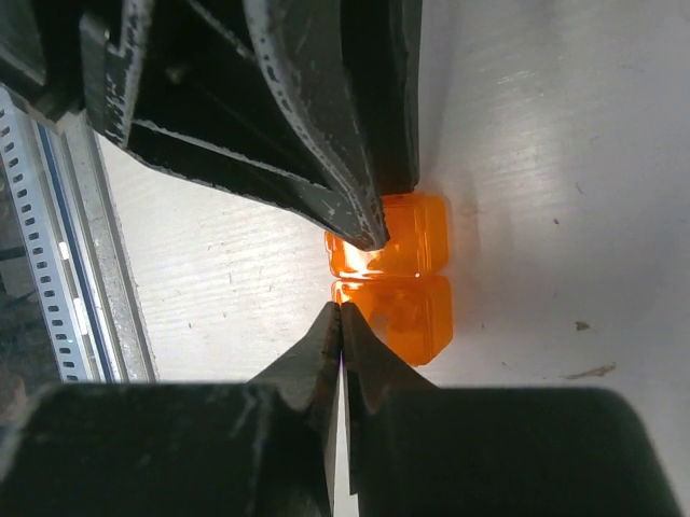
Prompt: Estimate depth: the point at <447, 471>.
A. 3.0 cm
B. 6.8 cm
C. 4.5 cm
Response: A

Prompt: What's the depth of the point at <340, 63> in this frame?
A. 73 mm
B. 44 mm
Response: A

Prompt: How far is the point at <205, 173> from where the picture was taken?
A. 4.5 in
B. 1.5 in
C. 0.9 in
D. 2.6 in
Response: A

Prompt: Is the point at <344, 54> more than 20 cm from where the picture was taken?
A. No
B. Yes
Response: A

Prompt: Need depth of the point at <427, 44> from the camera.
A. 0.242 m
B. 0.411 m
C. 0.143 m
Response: C

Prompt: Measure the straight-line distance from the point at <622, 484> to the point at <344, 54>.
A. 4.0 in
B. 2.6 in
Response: A

